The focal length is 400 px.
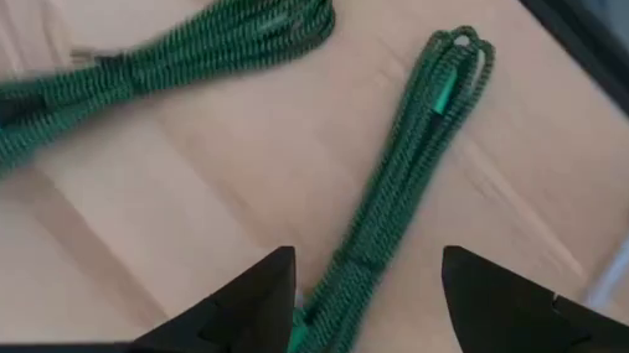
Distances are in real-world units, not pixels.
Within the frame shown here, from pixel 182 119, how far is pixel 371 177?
7.8cm

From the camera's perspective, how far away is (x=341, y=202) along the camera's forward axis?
157mm

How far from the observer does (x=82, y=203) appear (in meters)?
0.16

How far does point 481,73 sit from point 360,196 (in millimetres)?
70

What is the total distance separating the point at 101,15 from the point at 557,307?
0.18 metres

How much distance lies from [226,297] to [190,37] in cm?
11.9

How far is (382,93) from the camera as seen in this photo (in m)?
0.16

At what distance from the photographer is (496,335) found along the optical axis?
7.5cm

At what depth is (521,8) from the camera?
0.17 meters

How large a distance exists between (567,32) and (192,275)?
18.0cm

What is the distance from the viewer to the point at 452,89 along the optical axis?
6.14 inches

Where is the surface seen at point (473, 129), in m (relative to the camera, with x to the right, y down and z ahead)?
(0.064, -0.019, 0.160)

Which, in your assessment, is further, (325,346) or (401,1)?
(401,1)

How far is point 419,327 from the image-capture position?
15.1cm

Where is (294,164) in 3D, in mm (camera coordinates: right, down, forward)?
(-8, -5, 159)

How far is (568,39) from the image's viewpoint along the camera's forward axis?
162 millimetres

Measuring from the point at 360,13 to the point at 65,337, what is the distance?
171mm

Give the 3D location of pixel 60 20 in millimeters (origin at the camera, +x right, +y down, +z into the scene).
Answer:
(-101, -62, 168)

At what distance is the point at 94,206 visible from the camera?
15.9 centimetres
